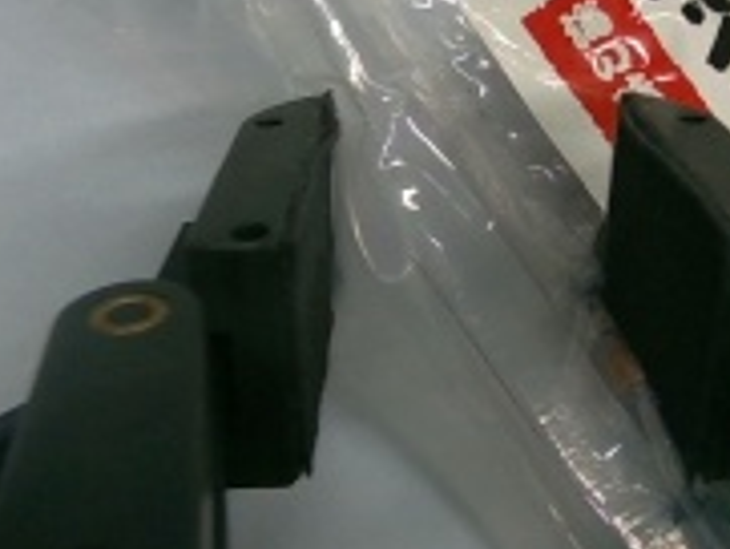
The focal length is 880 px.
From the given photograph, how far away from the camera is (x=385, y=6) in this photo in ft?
0.315

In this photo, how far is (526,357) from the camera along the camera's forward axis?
9.6cm

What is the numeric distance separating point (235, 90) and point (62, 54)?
21 mm

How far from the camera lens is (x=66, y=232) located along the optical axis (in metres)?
0.099

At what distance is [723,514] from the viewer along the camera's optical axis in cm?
9.4

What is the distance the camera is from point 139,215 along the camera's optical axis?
4.00 inches

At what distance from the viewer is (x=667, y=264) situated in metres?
0.081

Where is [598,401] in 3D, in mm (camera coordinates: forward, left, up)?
(95, -26, -14)

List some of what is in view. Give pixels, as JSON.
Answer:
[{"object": "film", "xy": [453, 232]}]

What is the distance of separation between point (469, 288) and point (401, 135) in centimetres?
1.9

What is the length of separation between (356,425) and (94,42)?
5.4 centimetres

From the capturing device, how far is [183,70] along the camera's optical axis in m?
0.102

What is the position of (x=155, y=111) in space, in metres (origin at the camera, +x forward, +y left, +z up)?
(0.103, 0.024, 0.019)

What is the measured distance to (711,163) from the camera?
7.9 centimetres

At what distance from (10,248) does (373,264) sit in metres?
0.040
